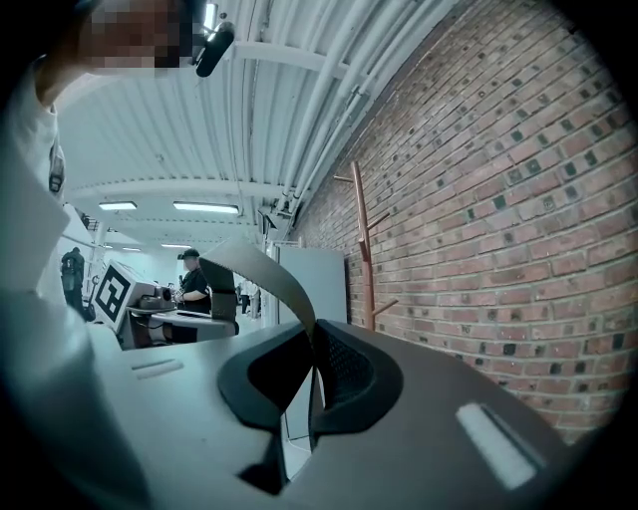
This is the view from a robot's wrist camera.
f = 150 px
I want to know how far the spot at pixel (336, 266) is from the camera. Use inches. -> 42.7 inches.
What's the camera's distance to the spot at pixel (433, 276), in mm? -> 536 millimetres, roughly.
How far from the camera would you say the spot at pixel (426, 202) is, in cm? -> 57.4 centimetres from the camera.
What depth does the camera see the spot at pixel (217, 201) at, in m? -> I'd say 2.769 metres.
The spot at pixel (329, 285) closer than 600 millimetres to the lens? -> No
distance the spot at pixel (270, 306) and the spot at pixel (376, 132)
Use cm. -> Roughly 136.8 centimetres.
